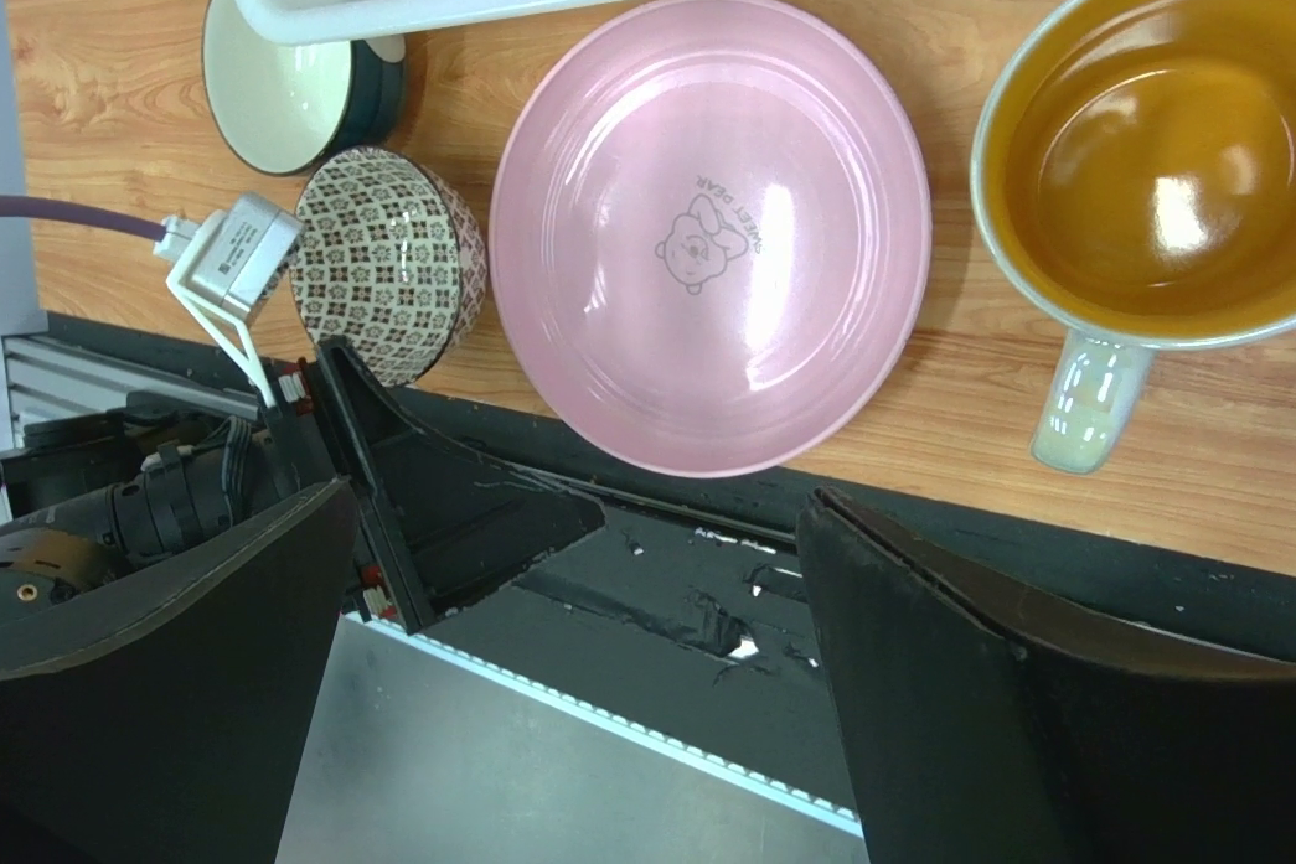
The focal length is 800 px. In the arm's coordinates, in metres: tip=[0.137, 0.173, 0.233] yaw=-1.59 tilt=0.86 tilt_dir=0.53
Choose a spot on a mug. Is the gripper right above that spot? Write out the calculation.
Mug: pixel (1180, 159)
Going straight down, the gripper lands at: (842, 379)
Gap right in the image ≈ 0.104 m
Gap up in the image ≈ 0.079 m
Image right, in the arm's axes = (cos(yaw), sin(yaw)) = (cos(-1.59), sin(-1.59)) = (-0.019, -1.000)
Image up, in the arm's axes = (-sin(yaw), cos(yaw)) = (1.000, -0.019)
Move = gap right × image right + gap up × image up = 0.104 × (-0.019, -1.000) + 0.079 × (1.000, -0.019) = (0.077, -0.106) m
New position = tip + move = (0.137, 0.173) + (0.077, -0.106) = (0.214, 0.067) m
Length of the move = √(0.077² + (-0.106)²) = 0.131 m
Lined up (within 0.02 m)? 0.131 ≥ 0.02, so no
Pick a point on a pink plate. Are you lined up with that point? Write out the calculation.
Pink plate: pixel (713, 233)
Going straight down, the gripper lands at: (842, 379)
Gap right in the image ≈ -0.063 m
Gap up in the image ≈ 0.060 m
Image right, in the arm's axes = (cos(yaw), sin(yaw)) = (cos(-1.59), sin(-1.59)) = (-0.019, -1.000)
Image up, in the arm's axes = (-sin(yaw), cos(yaw)) = (1.000, -0.019)
Move = gap right × image right + gap up × image up = -0.063 × (-0.019, -1.000) + 0.060 × (1.000, -0.019) = (0.061, 0.062) m
New position = tip + move = (0.137, 0.173) + (0.061, 0.062) = (0.198, 0.235) m
Length of the move = √(0.061² + 0.062²) = 0.087 m
Lined up (within 0.02 m)? 0.087 ≥ 0.02, so no
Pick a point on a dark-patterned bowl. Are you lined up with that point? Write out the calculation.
Dark-patterned bowl: pixel (386, 264)
Going straight down, the gripper lands at: (842, 379)
Gap right in the image ≈ -0.207 m
Gap up in the image ≈ 0.048 m
Image right, in the arm's axes = (cos(yaw), sin(yaw)) = (cos(-1.59), sin(-1.59)) = (-0.019, -1.000)
Image up, in the arm's axes = (-sin(yaw), cos(yaw)) = (1.000, -0.019)
Move = gap right × image right + gap up × image up = -0.207 × (-0.019, -1.000) + 0.048 × (1.000, -0.019) = (0.052, 0.206) m
New position = tip + move = (0.137, 0.173) + (0.052, 0.206) = (0.189, 0.379) m
Length of the move = √(0.052² + 0.206²) = 0.212 m
Lined up (within 0.02 m)? 0.212 ≥ 0.02, so no
